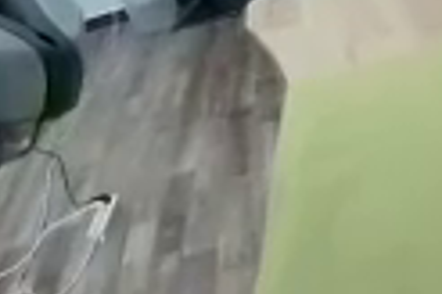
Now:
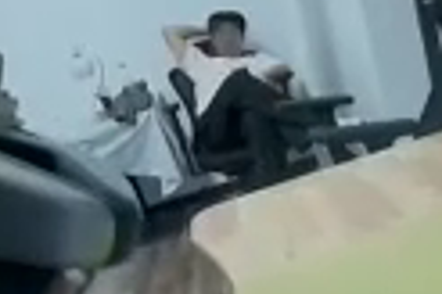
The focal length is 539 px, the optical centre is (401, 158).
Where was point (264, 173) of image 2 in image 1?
out of view
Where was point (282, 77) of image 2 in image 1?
out of view
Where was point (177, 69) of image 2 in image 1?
out of view
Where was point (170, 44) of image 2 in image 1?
out of view
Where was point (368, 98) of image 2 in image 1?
out of view
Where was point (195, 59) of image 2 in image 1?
out of view
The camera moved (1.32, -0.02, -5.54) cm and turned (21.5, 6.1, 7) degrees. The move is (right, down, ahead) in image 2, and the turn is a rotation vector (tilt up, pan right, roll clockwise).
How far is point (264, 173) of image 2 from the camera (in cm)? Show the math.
Match in image 1: out of view, so can't triangulate
Estimated depth ≈ 224.5 cm
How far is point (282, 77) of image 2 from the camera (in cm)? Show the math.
Match in image 1: out of view, so can't triangulate
Estimated depth ≈ 251.6 cm
